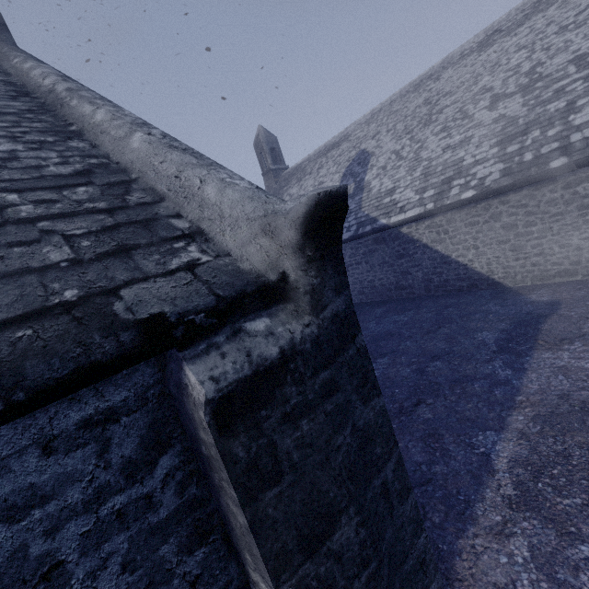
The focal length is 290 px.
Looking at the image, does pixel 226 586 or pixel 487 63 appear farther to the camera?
pixel 487 63

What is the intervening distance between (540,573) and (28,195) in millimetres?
4821

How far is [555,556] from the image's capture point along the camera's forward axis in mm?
2393

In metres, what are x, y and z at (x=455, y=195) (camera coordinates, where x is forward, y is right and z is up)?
(9.03, 4.92, 3.03)

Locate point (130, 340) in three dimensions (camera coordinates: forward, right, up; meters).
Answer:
(1.36, -0.76, -0.21)

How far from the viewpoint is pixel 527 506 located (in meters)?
2.82

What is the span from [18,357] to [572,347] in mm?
6952

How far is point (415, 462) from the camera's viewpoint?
3.75m

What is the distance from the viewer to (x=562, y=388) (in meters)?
4.13

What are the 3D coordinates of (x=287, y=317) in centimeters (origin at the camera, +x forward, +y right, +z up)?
(182, -4, -14)

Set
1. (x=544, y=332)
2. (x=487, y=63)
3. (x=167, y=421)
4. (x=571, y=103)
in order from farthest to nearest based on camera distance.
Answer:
(x=487, y=63) → (x=571, y=103) → (x=544, y=332) → (x=167, y=421)

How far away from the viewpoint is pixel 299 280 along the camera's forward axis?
6.01 ft

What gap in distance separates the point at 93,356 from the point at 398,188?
12.0 metres

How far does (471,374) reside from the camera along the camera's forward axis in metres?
5.18

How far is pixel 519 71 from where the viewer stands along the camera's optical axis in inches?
378

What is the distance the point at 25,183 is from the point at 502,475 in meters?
5.21

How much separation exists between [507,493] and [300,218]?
3506 millimetres

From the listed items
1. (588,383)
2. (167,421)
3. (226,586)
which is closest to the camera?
(167,421)

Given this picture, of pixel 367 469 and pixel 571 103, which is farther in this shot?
pixel 571 103

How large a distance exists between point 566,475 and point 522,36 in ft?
46.8

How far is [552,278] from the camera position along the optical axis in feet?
26.2

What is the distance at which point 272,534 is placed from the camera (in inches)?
60.6
